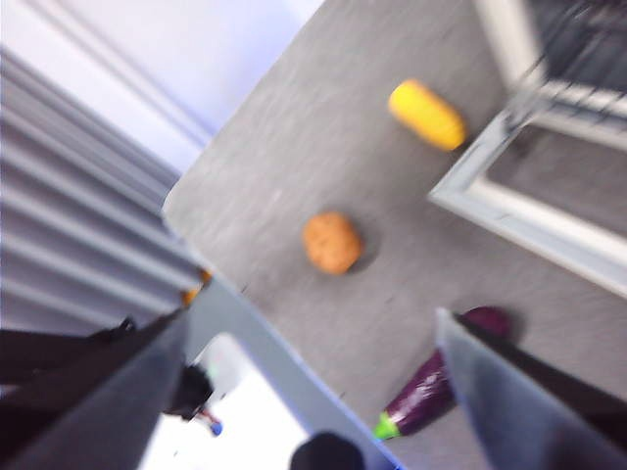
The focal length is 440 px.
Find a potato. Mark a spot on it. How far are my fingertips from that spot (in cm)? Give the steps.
Where the fingertips would meet: pixel (321, 319), depth ≈ 13.4 cm
Potato: pixel (333, 242), depth ≈ 51.3 cm
Ahead = object depth - fingertip depth = 51.3 - 13.4 = 37.9 cm
Right of the fingertips ≈ 1.4 cm
Down from the fingertips ≈ -1.6 cm
Distance = √(ahead² + right² + down²) = √(37.9² + 1.4² + (-1.6)²) = 38.0 cm
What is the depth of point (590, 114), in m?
0.44
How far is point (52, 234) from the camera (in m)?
1.28
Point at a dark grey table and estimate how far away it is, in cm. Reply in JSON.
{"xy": [295, 147], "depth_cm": 70.5}
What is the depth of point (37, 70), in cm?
118.2
